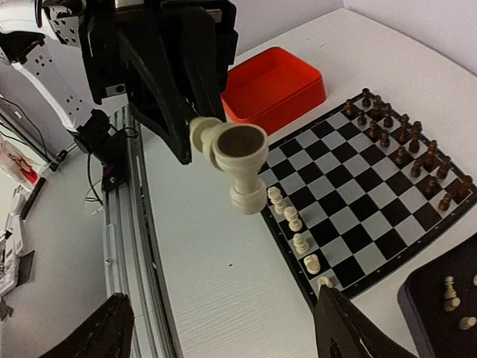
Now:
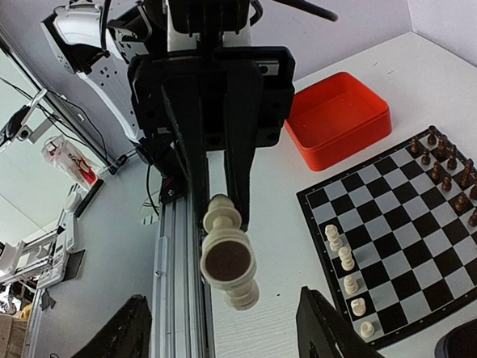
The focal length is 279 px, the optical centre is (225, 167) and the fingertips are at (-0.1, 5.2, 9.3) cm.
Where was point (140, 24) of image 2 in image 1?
[74, 1]
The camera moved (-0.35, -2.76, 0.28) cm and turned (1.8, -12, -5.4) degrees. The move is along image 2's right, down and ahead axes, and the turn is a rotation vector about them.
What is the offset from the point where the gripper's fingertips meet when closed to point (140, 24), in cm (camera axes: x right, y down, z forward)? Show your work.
In image 1: (74, 1)
Lens distortion: too large to triangulate
Estimated depth ≈ 24.0 cm
Right of the camera ≈ -8.4 cm
Down from the camera ≈ -14.0 cm
Offset = (right, down, depth) - fingertips = (-8.4, -14.0, 24.0) - (-0.1, 5.2, 9.3) = (-8.3, -19.2, 14.7) cm
Is that point where the fingertips would close? no
